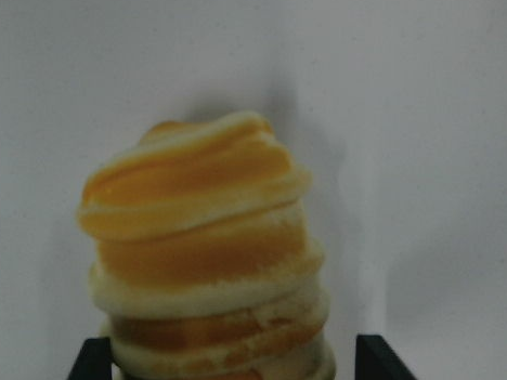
* **EE vertical move in image to aim at the tray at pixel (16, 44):** up
* **the tray side relative to gripper (left/right):** left
* **depth to the tray:** 15.3cm
